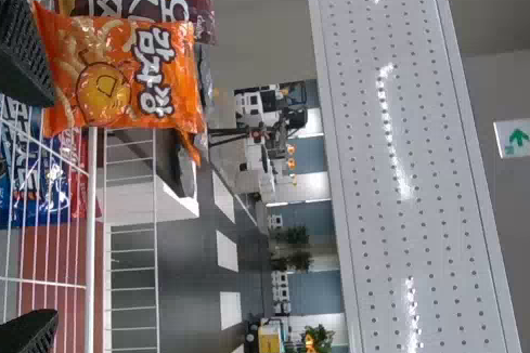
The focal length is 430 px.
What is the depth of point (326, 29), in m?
0.621
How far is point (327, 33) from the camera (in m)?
0.619
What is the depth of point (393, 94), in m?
0.583
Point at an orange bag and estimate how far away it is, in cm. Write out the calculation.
Pixel: (124, 73)
Edges: (118, 19), (121, 126)
Size in the image = √((121 − 118)² + (126 − 19)²) = 107 px
Actual size ≈ 13.8 cm
Distance from the camera = focal length × actual size ÷ size in the image = 430 × 13.8 ÷ 107 = 55.5 cm
